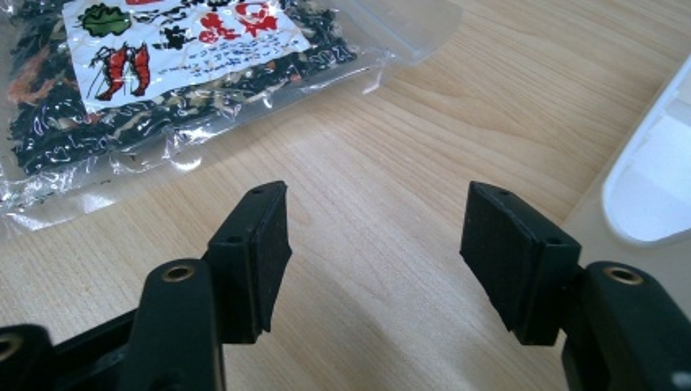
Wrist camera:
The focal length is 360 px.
Q1. I need the actual distance from the bag at (165,83) to the spot at (253,100), not the on-screen one.
A) 4.5 cm
B) 2.4 cm
A1. A)

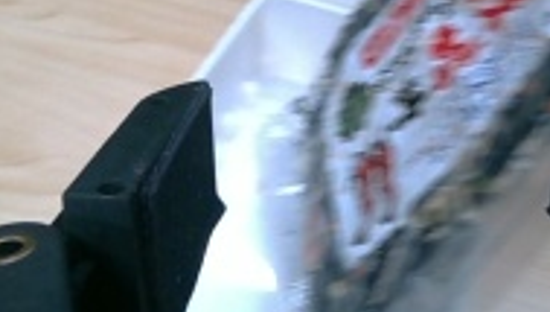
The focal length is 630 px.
Q2. I need the actual distance from the spot at (210,1) to the spot at (403,258), not the on-screen one.
A) 26.6 cm
B) 45.4 cm
C) 15.5 cm
A2. A)

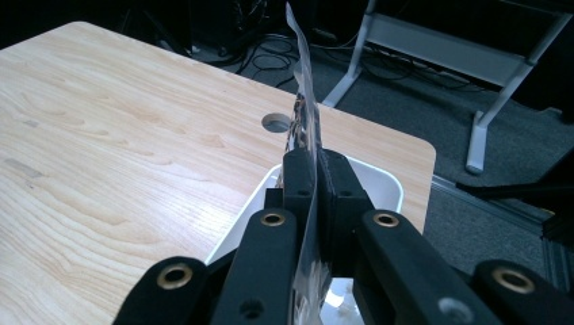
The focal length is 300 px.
Q3. I need the actual distance from the bin at (386,186) to the spot at (39,72), not the on-screen one.
A) 226.3 cm
B) 60.4 cm
C) 116.9 cm
D) 438.3 cm
A3. B)

